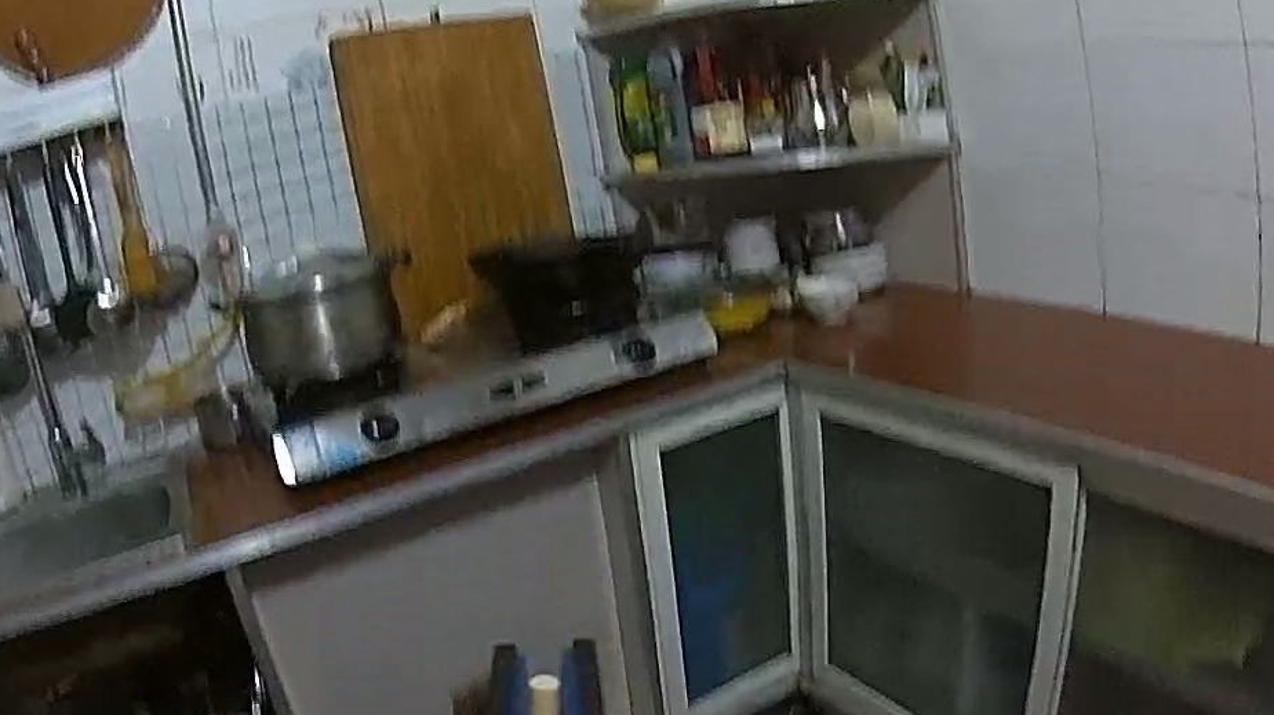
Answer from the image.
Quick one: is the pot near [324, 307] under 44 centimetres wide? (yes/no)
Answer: Yes.
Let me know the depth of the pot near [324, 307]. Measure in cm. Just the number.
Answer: 118.8
